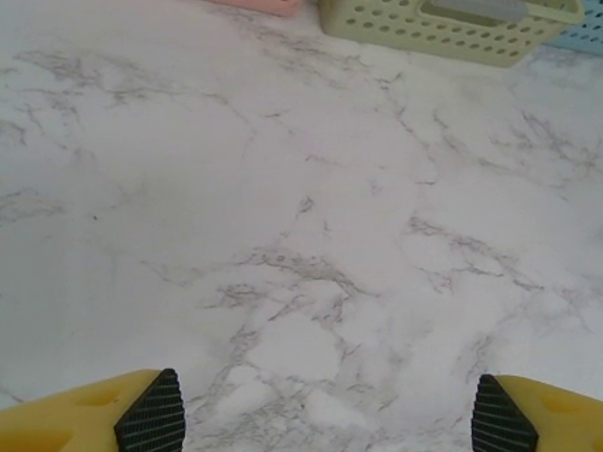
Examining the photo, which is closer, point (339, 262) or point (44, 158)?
point (44, 158)

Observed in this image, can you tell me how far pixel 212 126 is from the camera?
375 millimetres

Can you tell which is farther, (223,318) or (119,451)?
(223,318)

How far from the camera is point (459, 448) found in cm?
35.2

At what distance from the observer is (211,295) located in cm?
33.2

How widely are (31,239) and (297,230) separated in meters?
0.158

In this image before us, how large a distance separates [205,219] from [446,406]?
20.0cm

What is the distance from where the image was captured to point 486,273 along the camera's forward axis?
0.413m

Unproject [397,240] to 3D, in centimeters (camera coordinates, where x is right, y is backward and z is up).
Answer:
(6.9, -39.4, -1.1)

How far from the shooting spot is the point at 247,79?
399 millimetres

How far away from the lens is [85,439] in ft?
0.229

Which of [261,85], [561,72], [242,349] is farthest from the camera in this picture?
[561,72]

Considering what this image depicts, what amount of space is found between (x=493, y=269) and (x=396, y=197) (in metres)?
0.094

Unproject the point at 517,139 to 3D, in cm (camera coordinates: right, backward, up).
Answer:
(19.1, -47.9, 7.7)

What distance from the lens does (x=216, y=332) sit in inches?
12.82

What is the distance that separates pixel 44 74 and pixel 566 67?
1.559 ft

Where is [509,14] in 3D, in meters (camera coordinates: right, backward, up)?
(0.158, -0.412, 0.161)

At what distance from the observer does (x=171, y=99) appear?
0.372 metres

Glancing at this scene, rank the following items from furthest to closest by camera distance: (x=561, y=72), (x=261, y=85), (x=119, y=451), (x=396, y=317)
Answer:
(x=561, y=72) > (x=261, y=85) > (x=396, y=317) > (x=119, y=451)

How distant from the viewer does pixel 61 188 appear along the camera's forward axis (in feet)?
1.065

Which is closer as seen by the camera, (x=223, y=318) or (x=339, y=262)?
(x=223, y=318)

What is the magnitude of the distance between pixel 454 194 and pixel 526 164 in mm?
91

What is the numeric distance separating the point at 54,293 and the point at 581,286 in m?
0.390
